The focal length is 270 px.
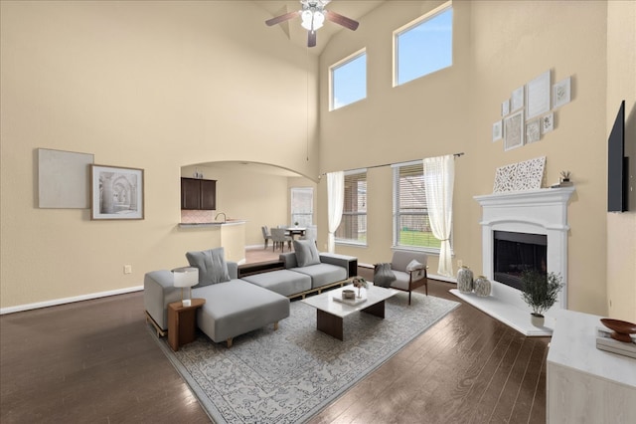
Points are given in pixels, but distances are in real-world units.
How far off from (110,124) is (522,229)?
6.51 m

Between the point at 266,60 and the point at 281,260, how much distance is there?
192 inches

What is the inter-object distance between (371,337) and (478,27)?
537 centimetres

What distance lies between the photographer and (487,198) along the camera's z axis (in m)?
4.25

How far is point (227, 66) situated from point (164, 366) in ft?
18.7

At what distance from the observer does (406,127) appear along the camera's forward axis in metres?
5.81

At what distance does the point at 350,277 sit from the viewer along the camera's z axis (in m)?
4.99

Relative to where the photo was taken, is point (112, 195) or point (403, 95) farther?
point (403, 95)

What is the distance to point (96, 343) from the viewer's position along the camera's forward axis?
2801 millimetres

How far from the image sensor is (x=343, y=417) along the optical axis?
1.82 metres

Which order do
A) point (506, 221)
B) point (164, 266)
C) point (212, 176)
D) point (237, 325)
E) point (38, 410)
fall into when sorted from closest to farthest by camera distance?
1. point (38, 410)
2. point (237, 325)
3. point (506, 221)
4. point (164, 266)
5. point (212, 176)

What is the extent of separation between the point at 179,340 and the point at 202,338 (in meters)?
0.27

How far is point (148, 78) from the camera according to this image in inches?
190

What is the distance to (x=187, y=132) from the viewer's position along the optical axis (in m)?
5.28

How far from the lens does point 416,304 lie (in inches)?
156

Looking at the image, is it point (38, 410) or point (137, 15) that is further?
point (137, 15)

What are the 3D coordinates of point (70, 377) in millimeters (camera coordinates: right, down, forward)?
(-2066, 1379, 2242)

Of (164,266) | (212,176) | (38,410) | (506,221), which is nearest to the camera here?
(38,410)

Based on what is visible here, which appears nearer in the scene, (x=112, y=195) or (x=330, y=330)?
(x=330, y=330)

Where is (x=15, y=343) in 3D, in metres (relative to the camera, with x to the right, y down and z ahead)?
(-3.16, 1.38, 2.81)

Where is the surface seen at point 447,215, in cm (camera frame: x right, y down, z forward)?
(249, 7, 517)

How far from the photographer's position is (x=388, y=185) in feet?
20.2

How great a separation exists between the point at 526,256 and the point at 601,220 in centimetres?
108
